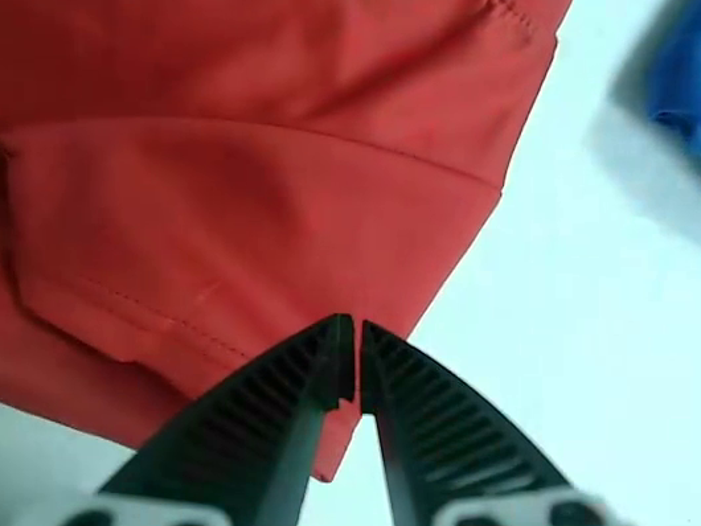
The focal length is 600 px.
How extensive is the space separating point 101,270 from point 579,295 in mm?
156

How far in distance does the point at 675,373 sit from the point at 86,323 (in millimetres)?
198

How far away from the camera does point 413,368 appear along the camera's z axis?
113 millimetres

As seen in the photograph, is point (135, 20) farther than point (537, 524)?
Yes

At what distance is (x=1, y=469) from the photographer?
183 millimetres

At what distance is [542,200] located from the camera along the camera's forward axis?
7.96 inches

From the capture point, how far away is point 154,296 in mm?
184

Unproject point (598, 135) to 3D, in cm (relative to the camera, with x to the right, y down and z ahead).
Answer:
(8.5, -4.4, 20.3)

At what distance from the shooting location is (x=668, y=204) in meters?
0.21

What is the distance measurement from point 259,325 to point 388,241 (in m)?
0.05

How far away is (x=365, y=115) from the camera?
19.0cm

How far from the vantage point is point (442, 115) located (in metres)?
0.19

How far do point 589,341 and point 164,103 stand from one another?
161 millimetres

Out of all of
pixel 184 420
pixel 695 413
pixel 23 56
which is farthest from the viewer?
pixel 695 413

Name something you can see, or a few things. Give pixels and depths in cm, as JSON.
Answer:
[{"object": "red fabric", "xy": [241, 132], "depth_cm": 18.4}]

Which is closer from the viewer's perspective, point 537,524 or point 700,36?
point 537,524

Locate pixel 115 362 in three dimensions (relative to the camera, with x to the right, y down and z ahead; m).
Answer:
(-0.071, 0.030, 0.185)

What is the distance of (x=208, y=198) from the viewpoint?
0.611 ft
